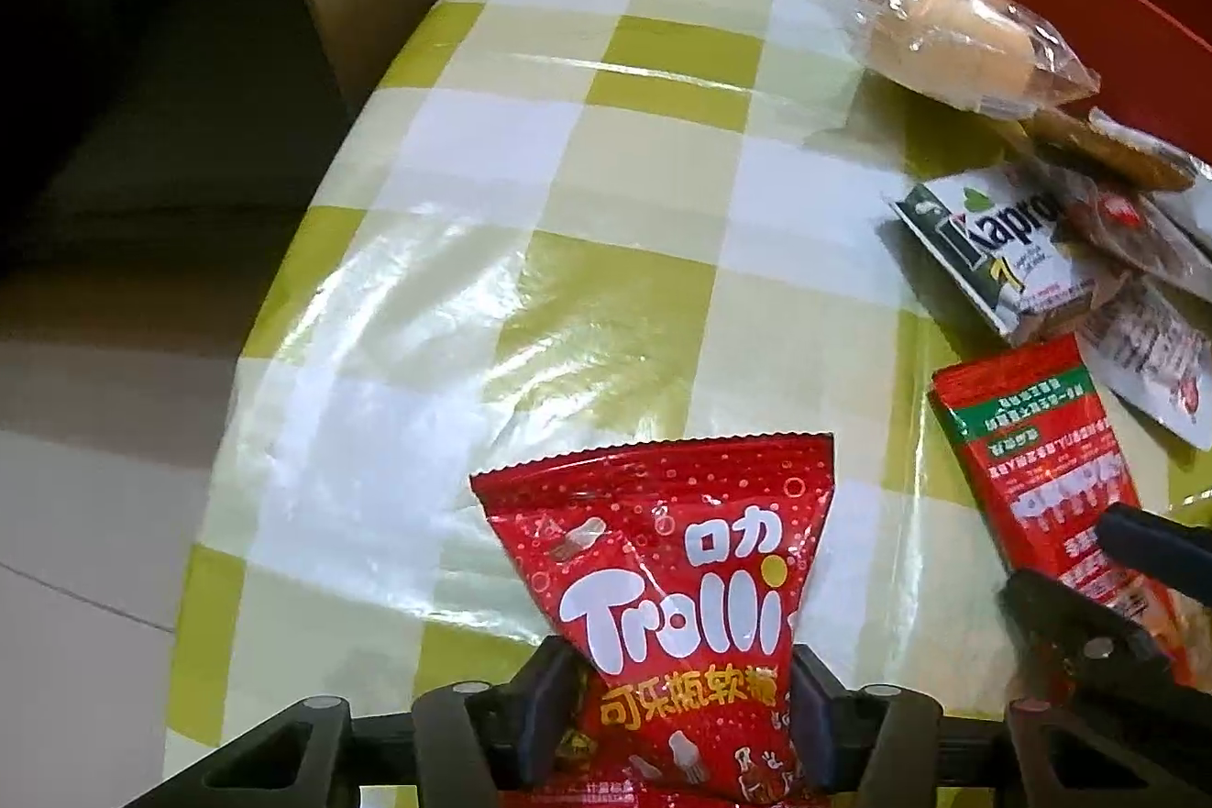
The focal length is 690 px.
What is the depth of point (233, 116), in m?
0.23
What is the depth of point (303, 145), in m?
0.25
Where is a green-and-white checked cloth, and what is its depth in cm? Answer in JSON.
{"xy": [603, 211], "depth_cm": 19.2}
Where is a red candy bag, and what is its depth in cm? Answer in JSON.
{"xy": [665, 559], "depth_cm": 14.2}
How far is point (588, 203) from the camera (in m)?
0.19
